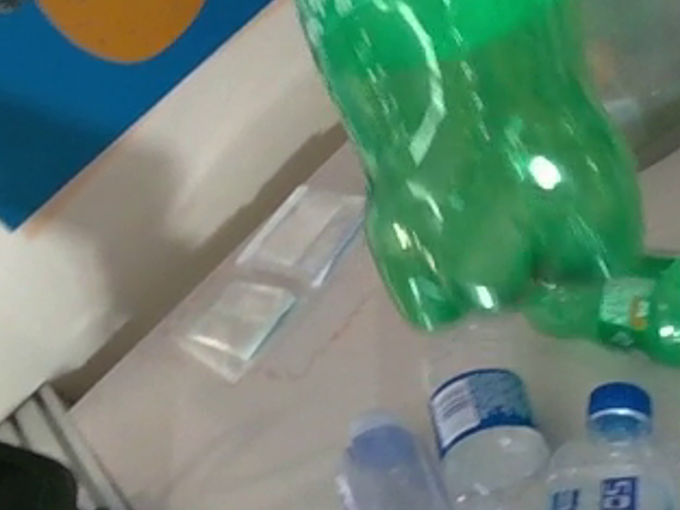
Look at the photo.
depth of point (350, 207) - 73.6 centimeters
depth of point (111, 176) - 78.4 centimeters
line length point (296, 363) to point (635, 489) - 31.9 centimeters
which nearer point (568, 348) or point (635, 489) - Point (635, 489)
point (296, 363) range from camera - 63.5 centimeters
depth of point (416, 406) - 53.8 centimeters
point (22, 161) z distance from camera - 73.9 centimeters
